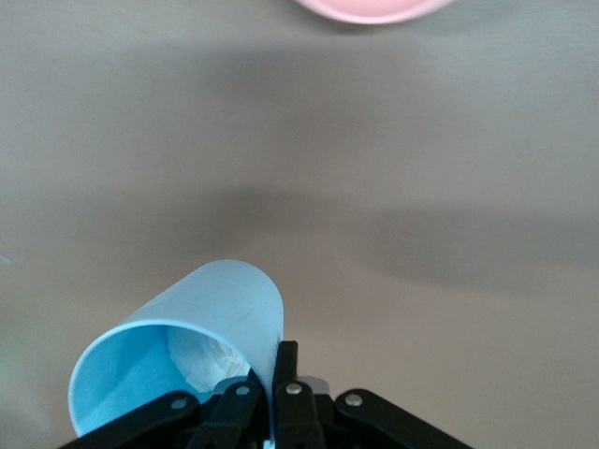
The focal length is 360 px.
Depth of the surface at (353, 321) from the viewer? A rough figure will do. 347 mm.
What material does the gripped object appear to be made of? Plastic, by appearance
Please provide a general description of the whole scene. A black gripper holds a tilted light blue cup with some whitish material inside it, above a plain greyish surface. Part of a pink round object is visible at the top edge, and soft shadows fall across the surface.
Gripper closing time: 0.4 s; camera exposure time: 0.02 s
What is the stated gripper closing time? 0.4 s
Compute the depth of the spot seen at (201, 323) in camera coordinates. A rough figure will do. 124 mm.
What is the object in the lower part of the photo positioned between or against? The black gripper's fingers
